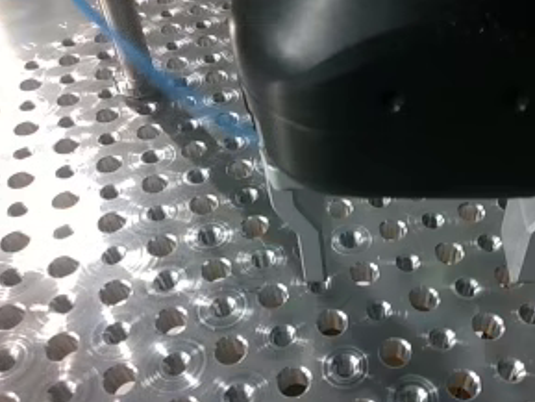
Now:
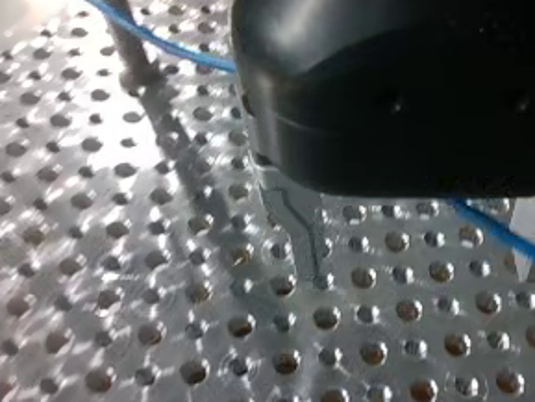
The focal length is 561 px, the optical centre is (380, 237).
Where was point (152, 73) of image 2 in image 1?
[156, 87]
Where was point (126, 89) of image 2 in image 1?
[132, 106]
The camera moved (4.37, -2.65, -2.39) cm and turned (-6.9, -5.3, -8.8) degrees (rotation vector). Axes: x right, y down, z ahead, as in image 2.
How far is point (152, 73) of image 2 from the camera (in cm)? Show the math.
In image 1: (156, 87)
Lens distortion: small
Corrected for the turn = (156, 87) rotated by (6.9, 5.3, 8.8) degrees = (237, -12)
Disparity in x = 237 - 152 = 85 px
Pixels from centre = 237 - 380 = -143 px
Depth = (focal length * move right - pixels from centre * move ahead) / disparity = (561 * 4.37 - (-143) * (-2.39)) / 85 = (2451.57 - 341.77) / 85 = 2109.8 / 85 = 24.8 cm
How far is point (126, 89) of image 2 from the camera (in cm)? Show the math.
In image 1: (132, 106)
Lens distortion: small
Corrected for the turn = (132, 106) rotated by (6.9, 5.3, 8.8) degrees = (211, 5)
Disparity in x = 211 - 126 = 85 px
Pixels from centre = 211 - 380 = -169 px
Depth = (focal length * move right - pixels from centre * move ahead) / disparity = (561 * 4.37 - (-169) * (-2.39)) / 85 = (2451.57 - 403.91) / 85 = 2047.66 / 85 = 24.1 cm
